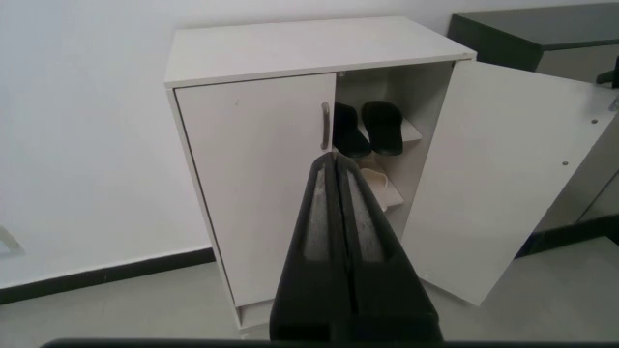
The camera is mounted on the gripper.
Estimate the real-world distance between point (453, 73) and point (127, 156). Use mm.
802
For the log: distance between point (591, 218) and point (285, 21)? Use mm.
1371
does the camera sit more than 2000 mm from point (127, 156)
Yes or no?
No
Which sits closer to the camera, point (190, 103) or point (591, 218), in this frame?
point (190, 103)
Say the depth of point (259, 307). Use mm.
1039
